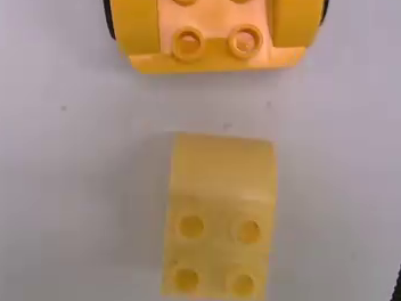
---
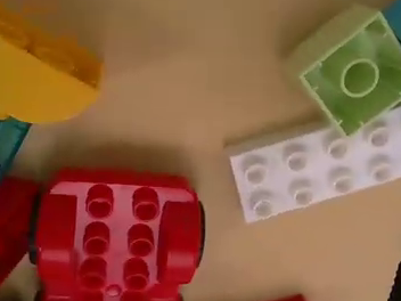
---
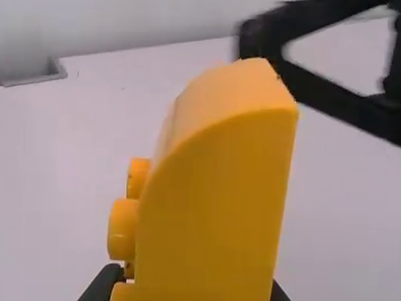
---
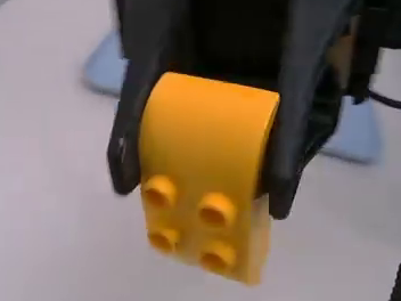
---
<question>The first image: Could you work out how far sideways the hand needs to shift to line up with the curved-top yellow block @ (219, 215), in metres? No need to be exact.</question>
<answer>0.01 m to the right</answer>
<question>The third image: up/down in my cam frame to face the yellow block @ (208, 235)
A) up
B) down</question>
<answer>A</answer>
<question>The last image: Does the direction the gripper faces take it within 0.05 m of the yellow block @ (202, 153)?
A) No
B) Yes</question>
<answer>B</answer>
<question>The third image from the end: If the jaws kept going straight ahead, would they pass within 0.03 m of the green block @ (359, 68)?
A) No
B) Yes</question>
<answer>A</answer>
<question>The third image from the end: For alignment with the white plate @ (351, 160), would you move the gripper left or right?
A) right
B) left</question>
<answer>A</answer>
